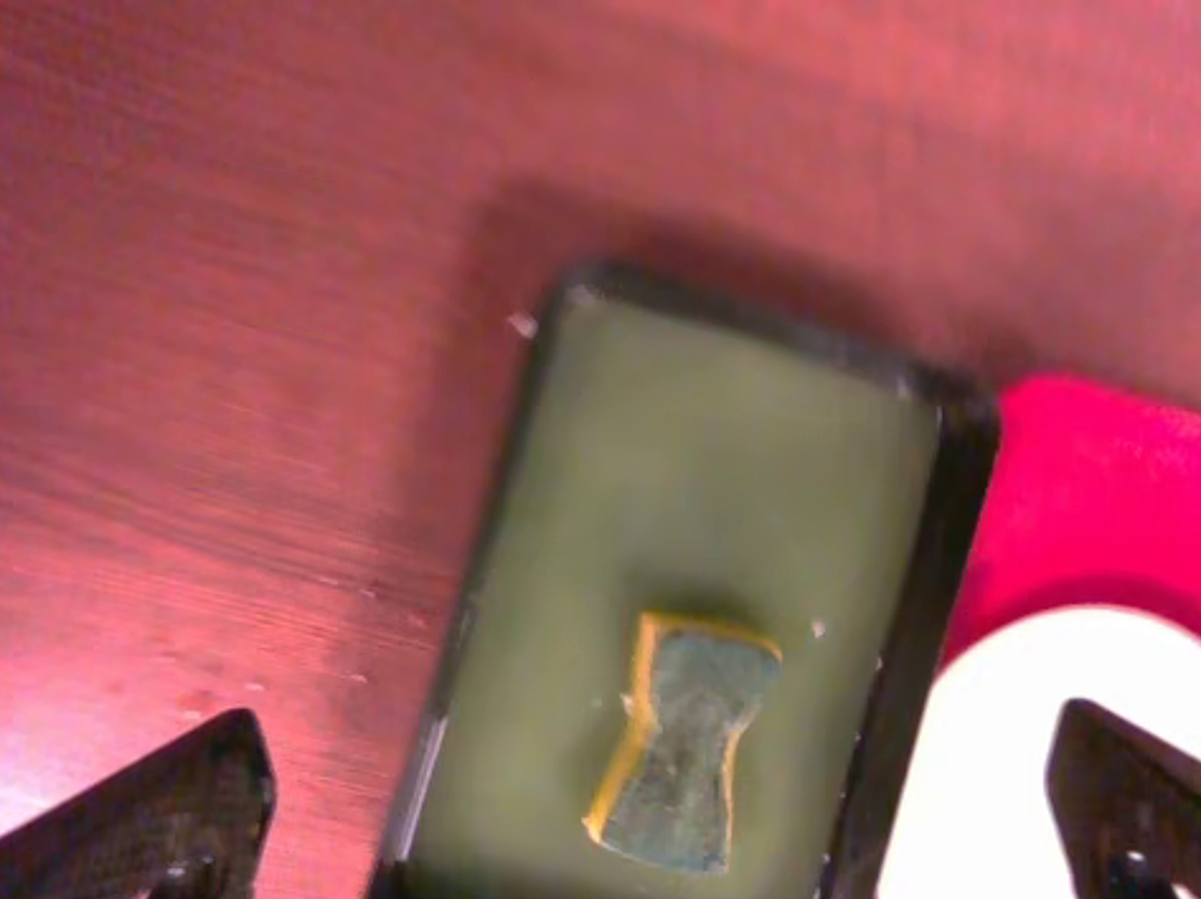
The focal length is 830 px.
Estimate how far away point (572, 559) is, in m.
0.339
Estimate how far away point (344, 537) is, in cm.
33.0
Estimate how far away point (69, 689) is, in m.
0.315
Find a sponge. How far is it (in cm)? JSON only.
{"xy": [704, 661], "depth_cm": 32.0}
